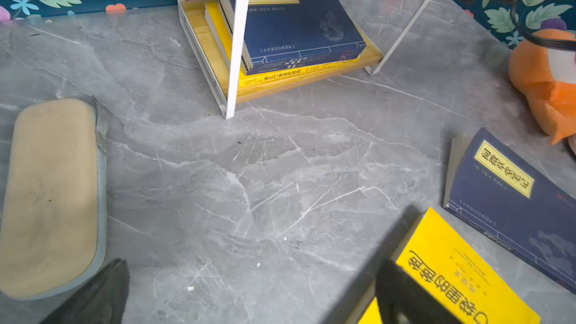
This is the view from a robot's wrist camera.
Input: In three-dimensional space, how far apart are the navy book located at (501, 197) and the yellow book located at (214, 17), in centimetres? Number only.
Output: 47.1
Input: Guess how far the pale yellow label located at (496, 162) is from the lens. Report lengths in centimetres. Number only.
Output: 36.3
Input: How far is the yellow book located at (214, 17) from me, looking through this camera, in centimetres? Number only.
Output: 36.6
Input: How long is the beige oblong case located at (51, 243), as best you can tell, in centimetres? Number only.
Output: 17.4
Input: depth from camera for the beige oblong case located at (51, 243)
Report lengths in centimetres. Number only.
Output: 20.3
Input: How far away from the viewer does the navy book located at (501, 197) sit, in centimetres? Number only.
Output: 35.0
